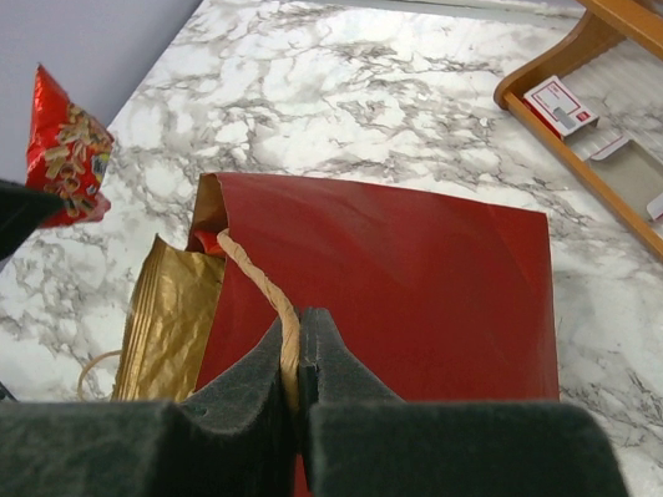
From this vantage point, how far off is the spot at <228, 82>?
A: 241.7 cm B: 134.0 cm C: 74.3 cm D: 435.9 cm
C
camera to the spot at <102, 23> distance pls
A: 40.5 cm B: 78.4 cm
B
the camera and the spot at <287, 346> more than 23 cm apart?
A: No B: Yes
A
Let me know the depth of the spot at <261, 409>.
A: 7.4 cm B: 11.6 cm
A
